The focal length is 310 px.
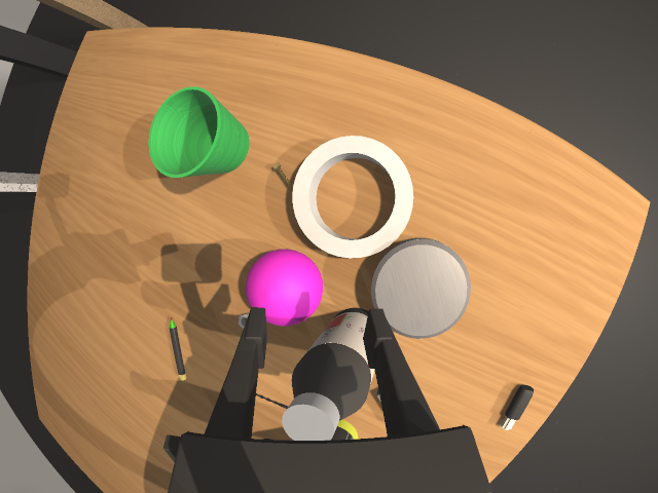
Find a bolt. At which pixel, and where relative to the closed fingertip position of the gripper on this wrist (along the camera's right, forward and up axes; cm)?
(283, 176), offset (-3.9, 15.6, 10.5)

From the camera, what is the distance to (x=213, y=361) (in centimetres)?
34.7

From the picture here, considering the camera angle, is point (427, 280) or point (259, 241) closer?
point (427, 280)

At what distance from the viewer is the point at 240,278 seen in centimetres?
32.7

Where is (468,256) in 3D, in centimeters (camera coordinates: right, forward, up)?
(12.8, 27.0, -0.9)

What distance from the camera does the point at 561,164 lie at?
23.8 centimetres

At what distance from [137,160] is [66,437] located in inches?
30.79

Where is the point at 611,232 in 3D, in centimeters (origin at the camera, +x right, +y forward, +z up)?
(28.6, 22.8, 1.4)

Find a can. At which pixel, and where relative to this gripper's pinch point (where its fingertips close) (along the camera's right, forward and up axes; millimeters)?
(421, 288), offset (81, 105, 3)

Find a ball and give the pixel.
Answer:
(285, 287)

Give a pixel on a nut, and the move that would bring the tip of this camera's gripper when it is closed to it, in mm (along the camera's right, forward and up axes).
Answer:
(243, 319), offset (-87, 183, -44)

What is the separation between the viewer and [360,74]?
0.278 m

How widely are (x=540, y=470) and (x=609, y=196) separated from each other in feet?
4.953

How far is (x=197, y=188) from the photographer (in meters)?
0.332

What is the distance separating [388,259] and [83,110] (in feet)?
1.761

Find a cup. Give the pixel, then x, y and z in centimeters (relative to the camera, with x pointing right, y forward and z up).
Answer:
(194, 136), at (-14.4, 30.5, 12.1)

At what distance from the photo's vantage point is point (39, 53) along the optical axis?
3.404 feet

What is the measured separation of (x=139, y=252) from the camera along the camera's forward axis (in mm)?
363

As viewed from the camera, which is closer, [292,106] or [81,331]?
[292,106]

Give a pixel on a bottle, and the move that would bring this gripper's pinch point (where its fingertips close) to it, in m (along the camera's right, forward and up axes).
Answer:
(330, 379), offset (0.007, 0.032, -0.043)

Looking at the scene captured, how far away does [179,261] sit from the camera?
34.6 cm

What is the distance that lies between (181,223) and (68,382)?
1.679 feet

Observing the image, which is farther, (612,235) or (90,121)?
(90,121)
